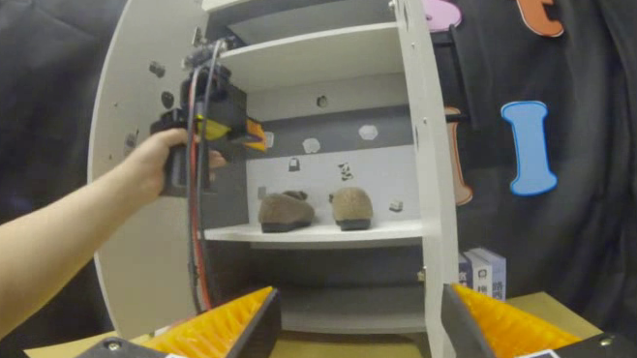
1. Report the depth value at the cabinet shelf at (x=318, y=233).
22.6 inches
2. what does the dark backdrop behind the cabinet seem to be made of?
black fabric, by the look of it
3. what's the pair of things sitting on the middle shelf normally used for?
they look like shoes, which are worn on the feet for walking.
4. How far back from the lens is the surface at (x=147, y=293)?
18.0 inches
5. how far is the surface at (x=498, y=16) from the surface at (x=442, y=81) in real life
13.8 inches
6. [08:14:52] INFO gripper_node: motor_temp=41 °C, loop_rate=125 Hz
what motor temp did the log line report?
the log line reported a motor temp of 41 °c.
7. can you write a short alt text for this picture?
a hand holds a black gripper device beside an open white cabinet with a pair of brownish shoes on a shelf.
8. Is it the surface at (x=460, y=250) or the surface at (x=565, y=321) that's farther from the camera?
the surface at (x=460, y=250)
